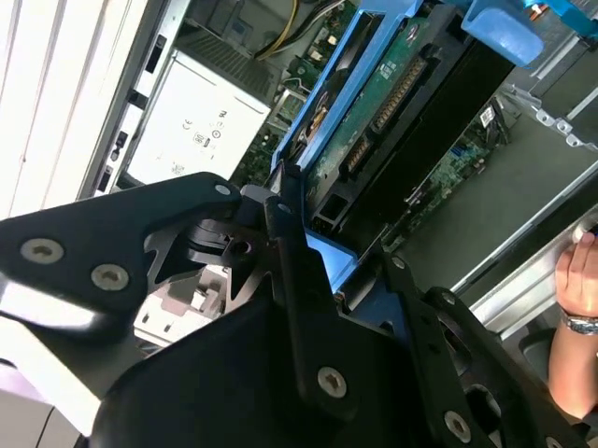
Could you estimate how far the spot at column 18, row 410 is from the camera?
Around 1106 millimeters
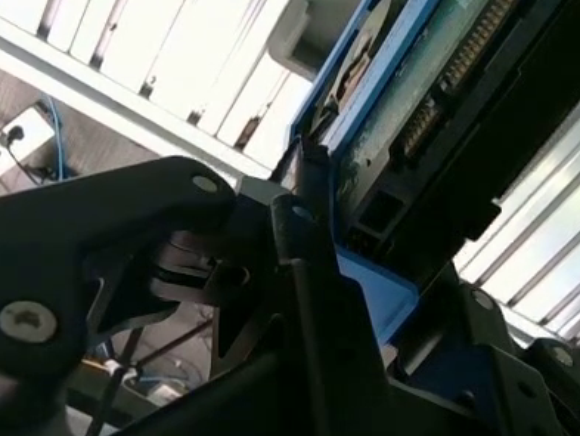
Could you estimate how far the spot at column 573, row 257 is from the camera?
Around 490 millimeters
